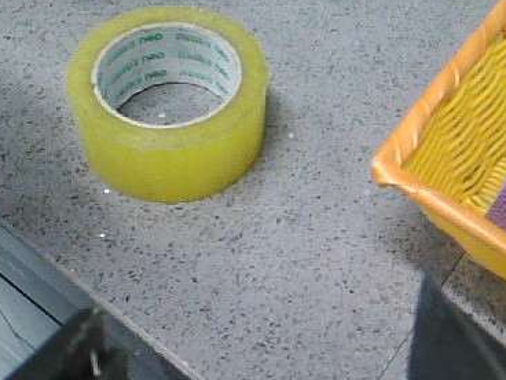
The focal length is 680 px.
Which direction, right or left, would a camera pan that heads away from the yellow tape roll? Right.
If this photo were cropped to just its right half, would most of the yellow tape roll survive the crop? No.
